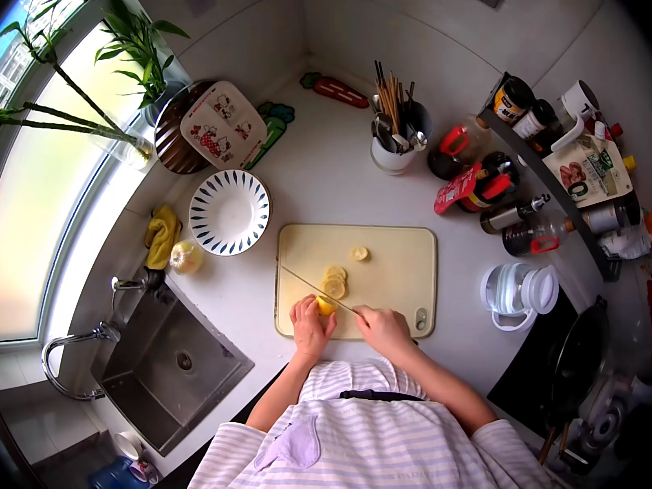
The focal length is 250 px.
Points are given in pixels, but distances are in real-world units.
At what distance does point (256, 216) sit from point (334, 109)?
0.39 meters

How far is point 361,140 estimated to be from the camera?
0.66 m

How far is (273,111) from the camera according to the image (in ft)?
2.07

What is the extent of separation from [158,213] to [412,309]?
2.270 ft

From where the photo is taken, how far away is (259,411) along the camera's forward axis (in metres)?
0.38

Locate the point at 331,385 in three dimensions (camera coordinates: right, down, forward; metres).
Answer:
(0.013, 0.261, 0.413)

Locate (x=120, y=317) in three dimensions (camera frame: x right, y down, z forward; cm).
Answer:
(-64.8, 23.5, 57.2)

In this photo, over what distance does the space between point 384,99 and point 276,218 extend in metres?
0.38

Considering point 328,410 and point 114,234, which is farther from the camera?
point 114,234

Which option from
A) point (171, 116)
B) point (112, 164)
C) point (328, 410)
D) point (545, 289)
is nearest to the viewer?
point (328, 410)

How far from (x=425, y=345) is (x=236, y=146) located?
725 millimetres

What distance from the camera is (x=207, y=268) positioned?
0.59 metres

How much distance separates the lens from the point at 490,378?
0.55m

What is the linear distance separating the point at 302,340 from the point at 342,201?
34.7cm

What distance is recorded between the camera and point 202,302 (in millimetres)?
596

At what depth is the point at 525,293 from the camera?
1.375ft

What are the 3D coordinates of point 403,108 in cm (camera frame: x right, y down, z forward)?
(17.5, -30.2, 48.2)

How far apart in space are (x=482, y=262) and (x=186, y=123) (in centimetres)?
80.7

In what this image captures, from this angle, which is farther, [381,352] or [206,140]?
[206,140]

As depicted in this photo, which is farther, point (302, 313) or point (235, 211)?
point (235, 211)

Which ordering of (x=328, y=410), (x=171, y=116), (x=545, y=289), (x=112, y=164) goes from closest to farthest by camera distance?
1. (x=328, y=410)
2. (x=545, y=289)
3. (x=171, y=116)
4. (x=112, y=164)

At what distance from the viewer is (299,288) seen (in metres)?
0.58

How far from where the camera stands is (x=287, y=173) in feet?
2.09
